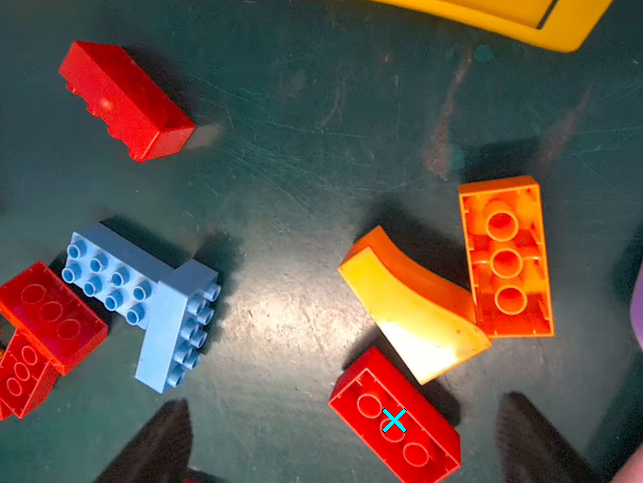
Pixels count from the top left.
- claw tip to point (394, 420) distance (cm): 13.5
